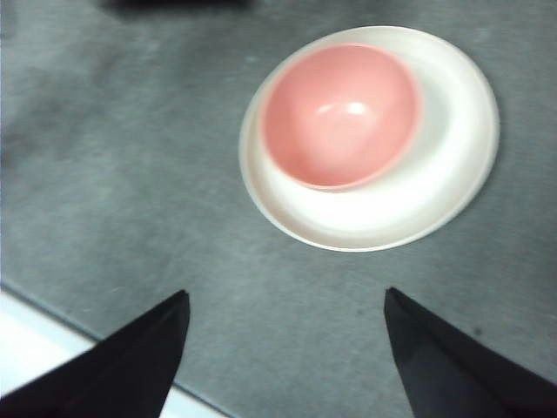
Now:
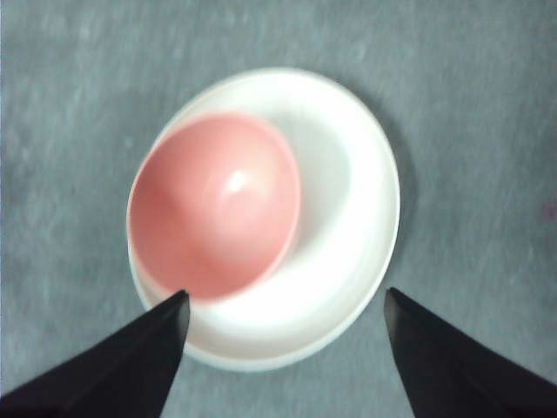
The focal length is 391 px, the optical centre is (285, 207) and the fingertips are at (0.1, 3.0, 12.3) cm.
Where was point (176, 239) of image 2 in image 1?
[289, 140]
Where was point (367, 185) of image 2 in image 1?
[462, 139]
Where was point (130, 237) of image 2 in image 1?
[262, 124]
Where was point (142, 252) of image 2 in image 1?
[267, 137]
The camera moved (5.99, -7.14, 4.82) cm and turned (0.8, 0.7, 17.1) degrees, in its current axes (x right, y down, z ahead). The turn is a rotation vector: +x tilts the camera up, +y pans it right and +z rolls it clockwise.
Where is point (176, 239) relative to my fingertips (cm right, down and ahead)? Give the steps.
Match in image 1: (289, 140)
Lens distortion: small
With the camera's turn undone = (289, 140) rotated by (-0.8, -0.7, -17.1) degrees = (265, 148)
Parallax in y = 148 - 239 = -91 px
Pixels from centre = 148 - 207 = -59 px
Depth = (focal length * move down - pixels from centre * move ahead) / parallax = (391 * (-7.14) - (-59) * 4.82) / (-91) = (-2791.74 - (-284.38)) / (-91) = -2507.36 / (-91) = 27.6 cm
Right of the camera = (x - centre x) * depth / focal length = (176 - 285) * 27.6 / 391 = -7.7 cm
Down from the camera = (y - centre y) * depth / focal length = (239 - 207) * 27.6 / 391 = 2.3 cm
Offset = (right, down, depth) - fingertips = (-7.7, 2.3, 27.6) - (0.1, 3.0, 12.3) = (-7.8, -0.7, 15.3) cm
Would the fingertips close on that exact spot? no
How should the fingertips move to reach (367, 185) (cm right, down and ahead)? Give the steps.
Match in image 1: (462, 139)
Lens distortion: small
With the camera's turn undone = (462, 139) rotated by (-0.8, -0.7, -17.1) degrees = (429, 97)
Parallax in y = 97 - 185 = -88 px
Pixels from centre = 97 - 207 = -110 px
Depth = (focal length * move down - pixels from centre * move ahead) / parallax = (391 * (-7.14) - (-110) * 4.82) / (-88) = (-2791.74 - (-530.2)) / (-88) = -2261.54 / (-88) = 25.7 cm
Right of the camera = (x - centre x) * depth / focal length = (367 - 285) * 25.7 / 391 = 5.4 cm
Down from the camera = (y - centre y) * depth / focal length = (185 - 207) * 25.7 / 391 = -1.4 cm
Offset = (right, down, depth) - fingertips = (5.4, -1.4, 25.7) - (0.1, 3.0, 12.3) = (5.3, -4.4, 13.4) cm
Would the fingertips close on that exact spot? no
